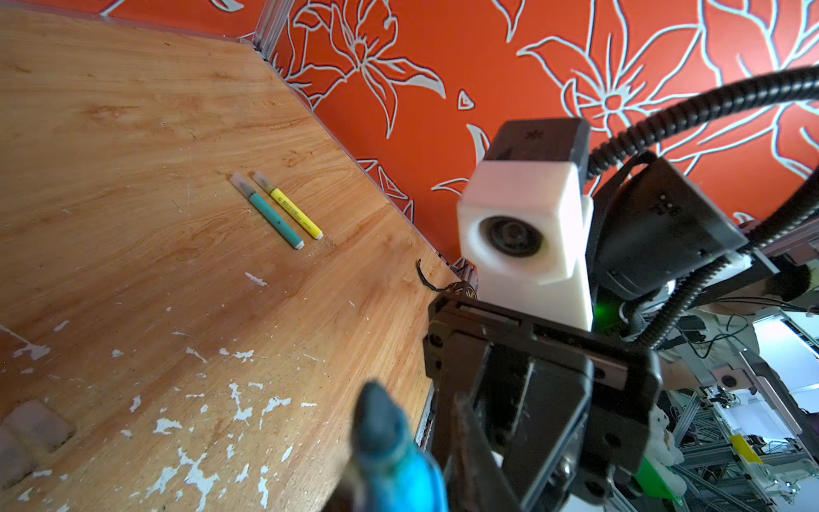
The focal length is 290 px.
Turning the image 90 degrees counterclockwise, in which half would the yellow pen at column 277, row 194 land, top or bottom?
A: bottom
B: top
A

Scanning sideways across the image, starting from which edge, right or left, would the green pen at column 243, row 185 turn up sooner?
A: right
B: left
B

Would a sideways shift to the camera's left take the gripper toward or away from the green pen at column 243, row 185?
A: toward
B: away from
A

